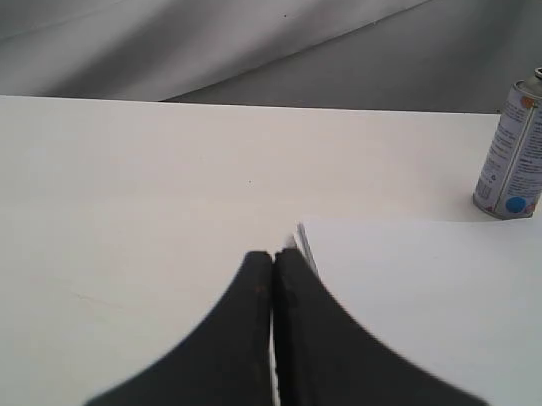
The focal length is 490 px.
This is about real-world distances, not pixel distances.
(1) What's the length of the vector from the spot at x=446, y=333 to the spot at x=85, y=140?
Solution: The distance is about 432 mm.
(2) I'm trying to figure out how much farther back the spot at x=309, y=53 is than the spot at x=446, y=333. Any idea?
Solution: Close to 588 mm.
(3) what depth is the spot at x=291, y=71 at
Solution: The spot at x=291, y=71 sits about 968 mm away.
(4) Which has the lower depth value, the spot at x=362, y=240 or the spot at x=85, y=140?
Solution: The spot at x=362, y=240 is closer to the camera.
(5) Estimate the real-world distance between the spot at x=291, y=71 and the spot at x=362, y=240.
Solution: Looks like 599 mm.
(6) The spot at x=309, y=53 to the spot at x=523, y=222, how far?
Solution: Roughly 580 mm in a straight line.
(7) Is the spot at x=54, y=162 nearer than 300 mm to the camera or not?
Solution: no
(8) I need to know: is the spot at x=523, y=222 over 670 mm from the camera?
Solution: no
